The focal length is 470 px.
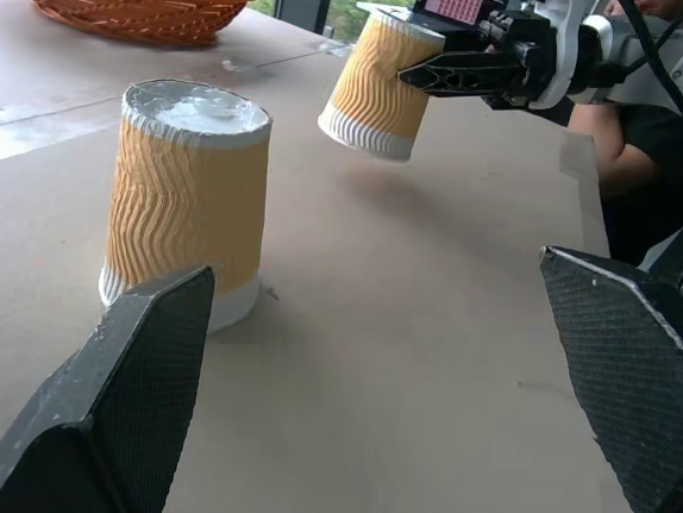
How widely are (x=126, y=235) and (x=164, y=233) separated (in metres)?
0.02

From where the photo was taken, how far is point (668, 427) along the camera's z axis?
6.5cm

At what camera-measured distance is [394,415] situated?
0.583 feet

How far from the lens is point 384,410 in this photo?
17.9 centimetres

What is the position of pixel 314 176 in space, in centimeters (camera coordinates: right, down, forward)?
(-1.9, -5.5, 32.5)

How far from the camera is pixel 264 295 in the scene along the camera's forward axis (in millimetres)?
213

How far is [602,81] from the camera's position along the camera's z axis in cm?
32.0

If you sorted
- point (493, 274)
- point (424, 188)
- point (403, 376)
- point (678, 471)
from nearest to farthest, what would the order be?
1. point (678, 471)
2. point (403, 376)
3. point (493, 274)
4. point (424, 188)

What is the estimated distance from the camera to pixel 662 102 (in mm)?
330

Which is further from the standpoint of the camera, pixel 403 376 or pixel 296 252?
pixel 296 252

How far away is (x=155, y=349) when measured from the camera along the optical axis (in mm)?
72

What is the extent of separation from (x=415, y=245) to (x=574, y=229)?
0.539 feet

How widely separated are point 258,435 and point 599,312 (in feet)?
0.38

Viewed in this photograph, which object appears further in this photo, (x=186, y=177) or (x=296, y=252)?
(x=296, y=252)

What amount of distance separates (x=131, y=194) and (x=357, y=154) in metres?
0.24

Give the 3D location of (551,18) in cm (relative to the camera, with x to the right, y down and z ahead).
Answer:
(13.6, -15.5, 30.2)

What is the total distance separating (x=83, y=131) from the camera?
0.29 meters

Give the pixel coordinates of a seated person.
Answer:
(651, 119)
